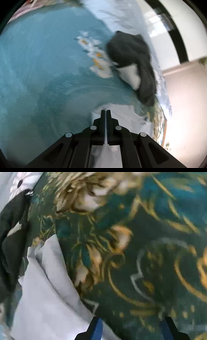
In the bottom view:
Is the point at (21, 257) further back in the scene than the point at (111, 180)?

yes

Is the point at (112, 188) further back in the scene than the point at (105, 291)?

yes

Is the point at (52, 271) further back in the scene than the point at (198, 247)?

yes

Please report the distance between the lens and the point at (104, 257). Measure in centimeters. Just the number.

16.7

Next, the distance between the point at (112, 188) and the point at (104, 257). Measure in centimeters. Just the number.

9.6

